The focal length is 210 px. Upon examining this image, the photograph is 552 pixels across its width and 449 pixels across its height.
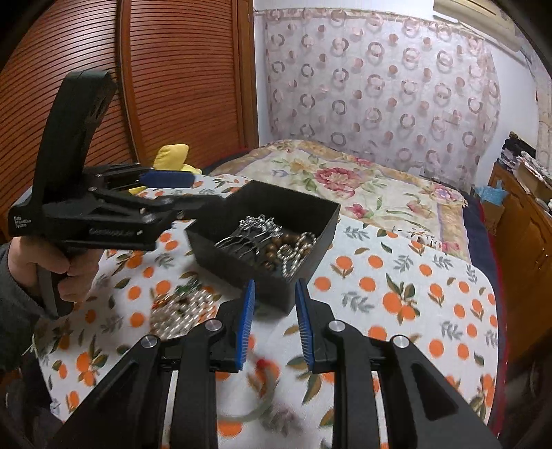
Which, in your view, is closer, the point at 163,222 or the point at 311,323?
the point at 311,323

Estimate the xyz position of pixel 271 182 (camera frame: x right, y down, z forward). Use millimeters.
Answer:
(-15, -240, 990)

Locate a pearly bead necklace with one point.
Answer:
[183,311]

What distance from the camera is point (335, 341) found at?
0.243ft

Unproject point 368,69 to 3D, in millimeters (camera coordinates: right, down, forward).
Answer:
(820, -1431, 1321)

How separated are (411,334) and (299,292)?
0.516 ft

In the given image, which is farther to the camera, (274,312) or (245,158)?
(245,158)

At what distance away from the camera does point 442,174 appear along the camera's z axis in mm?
1470

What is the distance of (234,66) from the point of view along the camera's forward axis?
97.2 centimetres

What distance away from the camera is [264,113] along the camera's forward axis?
207.5 centimetres

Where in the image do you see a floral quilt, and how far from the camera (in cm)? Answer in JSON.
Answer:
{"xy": [362, 180], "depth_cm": 104.1}

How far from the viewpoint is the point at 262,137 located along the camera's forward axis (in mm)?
2256

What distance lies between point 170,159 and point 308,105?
5.694 feet

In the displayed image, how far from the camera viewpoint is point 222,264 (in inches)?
8.22

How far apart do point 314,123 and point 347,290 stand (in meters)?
2.072

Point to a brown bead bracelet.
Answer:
[274, 249]

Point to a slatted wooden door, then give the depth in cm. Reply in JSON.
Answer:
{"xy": [155, 86], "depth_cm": 65.1}

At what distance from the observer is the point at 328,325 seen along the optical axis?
0.080 m

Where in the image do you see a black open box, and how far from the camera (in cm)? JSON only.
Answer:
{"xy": [312, 211], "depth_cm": 26.5}

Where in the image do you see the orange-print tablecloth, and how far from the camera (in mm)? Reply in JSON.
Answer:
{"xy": [407, 297], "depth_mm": 201}

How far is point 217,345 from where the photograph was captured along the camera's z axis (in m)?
0.069

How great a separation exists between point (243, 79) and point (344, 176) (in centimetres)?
86.7

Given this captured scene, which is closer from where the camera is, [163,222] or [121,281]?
[163,222]
